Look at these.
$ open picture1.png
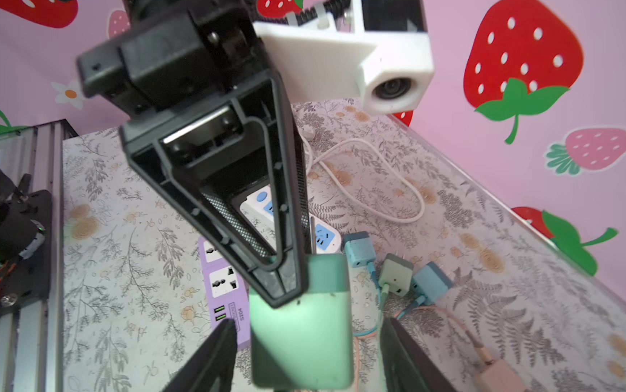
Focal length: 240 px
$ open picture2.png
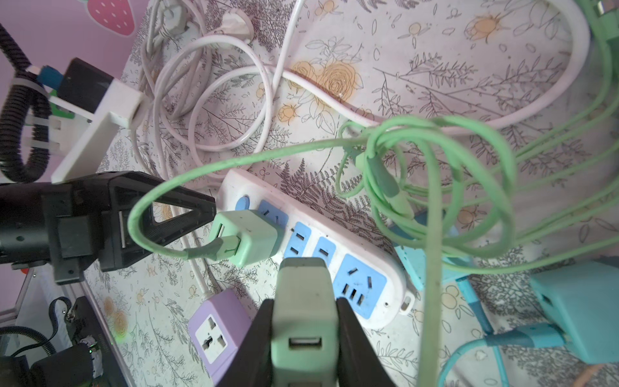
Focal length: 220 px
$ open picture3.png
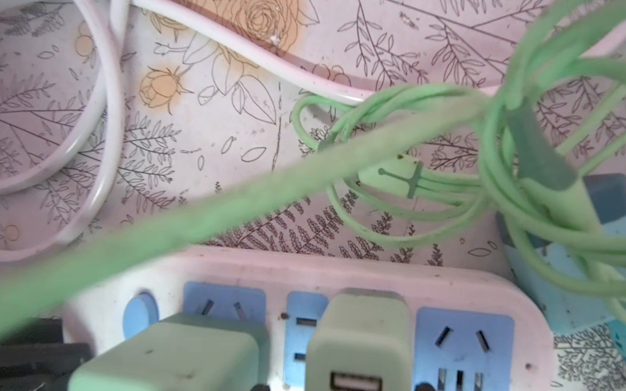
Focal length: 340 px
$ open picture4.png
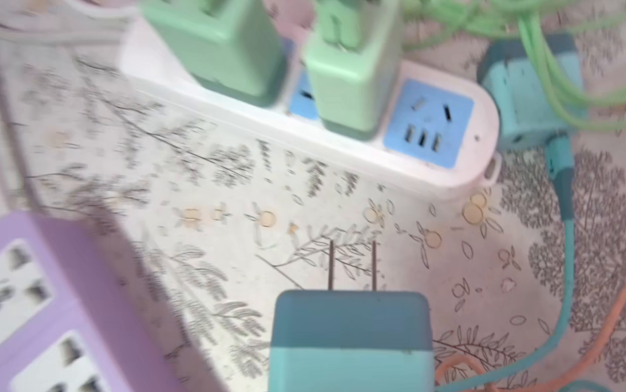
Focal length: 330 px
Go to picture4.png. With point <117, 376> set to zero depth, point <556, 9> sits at thirty-nine millimetres.
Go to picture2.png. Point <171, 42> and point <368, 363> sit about four hundred twenty-one millimetres from each other.
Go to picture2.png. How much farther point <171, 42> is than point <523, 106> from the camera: one hundred seventy millimetres.
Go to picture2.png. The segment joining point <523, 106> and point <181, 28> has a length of three hundred ninety-one millimetres.
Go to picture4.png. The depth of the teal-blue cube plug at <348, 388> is seventy-one millimetres.
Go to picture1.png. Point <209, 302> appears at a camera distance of three hundred twelve millimetres.
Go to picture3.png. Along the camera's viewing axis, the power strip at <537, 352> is one hundred nine millimetres out.
